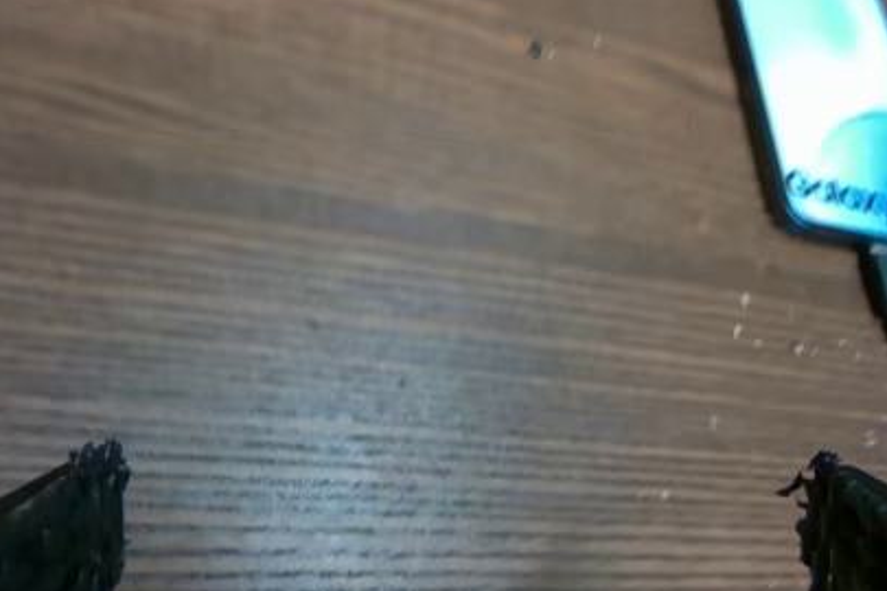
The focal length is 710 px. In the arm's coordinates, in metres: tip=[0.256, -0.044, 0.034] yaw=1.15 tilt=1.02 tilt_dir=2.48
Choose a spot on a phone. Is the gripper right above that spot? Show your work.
Phone: at (857, 189)
Spot straight below the gripper: (377, 537)
Offset right in the image ≈ 0.141 m
Offset up in the image ≈ 0.107 m
Image right, in the arm's axes = (cos(yaw), sin(yaw)) = (cos(1.15), sin(1.15)) = (0.408, 0.913)
Image up, in the arm's axes = (-sin(yaw), cos(yaw)) = (-0.913, 0.408)
Move = offset right × image right + offset up × image up = 0.141 × (0.408, 0.913) + 0.107 × (-0.913, 0.408) = (-0.040, 0.172) m
New position = tip + move = (0.256, -0.044) + (-0.040, 0.172) = (0.216, 0.128) m
Length of the move = √((-0.040)² + 0.172²) = 0.177 m
Lined up (within 0.02 m)? 0.177 ≥ 0.02, so no
